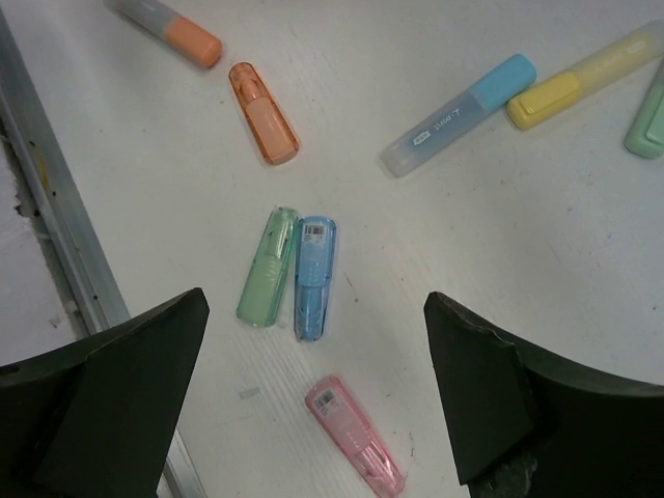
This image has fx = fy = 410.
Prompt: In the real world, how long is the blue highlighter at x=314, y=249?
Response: Around 8.5 centimeters long.

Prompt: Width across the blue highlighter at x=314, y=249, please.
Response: 2.4 centimeters or so.

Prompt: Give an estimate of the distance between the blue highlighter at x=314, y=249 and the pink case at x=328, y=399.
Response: Looks like 9.9 centimeters.

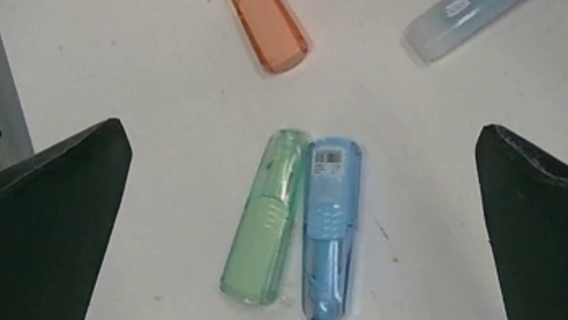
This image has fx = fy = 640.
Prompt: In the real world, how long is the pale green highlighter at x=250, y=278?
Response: Around 8.5 centimeters long.

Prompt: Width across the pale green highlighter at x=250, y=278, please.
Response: 2.5 centimeters or so.

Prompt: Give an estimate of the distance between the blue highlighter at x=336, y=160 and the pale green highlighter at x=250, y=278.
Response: Looks like 6.8 centimeters.

